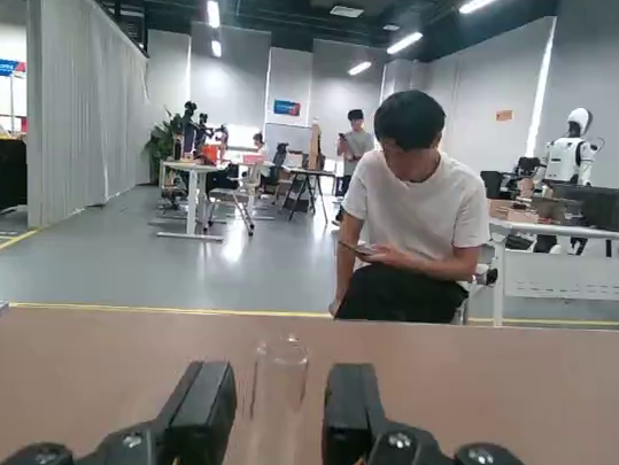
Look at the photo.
The spot at (254, 224) is at a depth of 544 cm.
Taking depth into account, the spot at (283, 12) and the spot at (148, 36) are 196 cm apart.
The spot at (453, 423) has a depth from the camera of 42 cm.
From the look of it, the spot at (148, 36) is 641 cm from the camera.
Between the spot at (567, 64) and the spot at (43, 380), the greater distance from the camera belongs to the spot at (567, 64).
